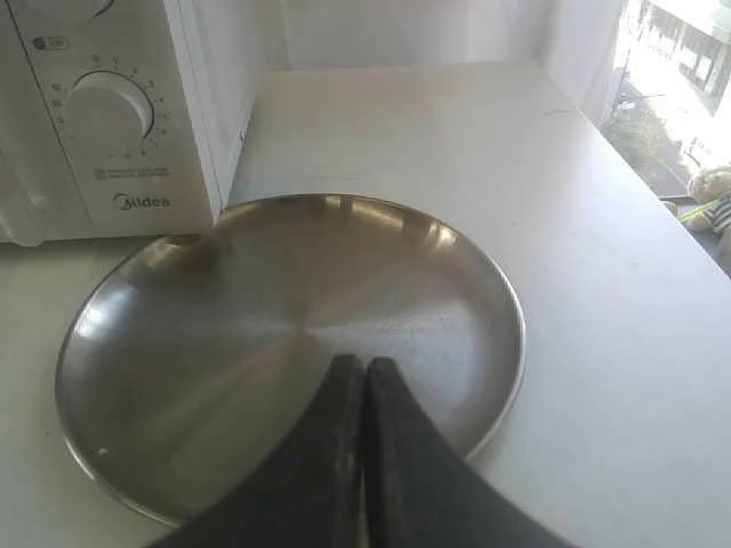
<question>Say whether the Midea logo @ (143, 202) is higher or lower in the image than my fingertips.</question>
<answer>Higher.</answer>
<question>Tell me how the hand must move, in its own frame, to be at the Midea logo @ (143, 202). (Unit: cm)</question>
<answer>14.9 cm left, 3.4 cm down and 27.8 cm forward.</answer>
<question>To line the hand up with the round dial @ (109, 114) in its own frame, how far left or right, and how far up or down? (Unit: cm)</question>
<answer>14.6 cm left and 3.0 cm up.</answer>
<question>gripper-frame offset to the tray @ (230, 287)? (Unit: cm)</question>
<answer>8.7 cm left, 8.4 cm down and 24.7 cm forward.</answer>
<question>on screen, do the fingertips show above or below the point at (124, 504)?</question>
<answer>Above.</answer>
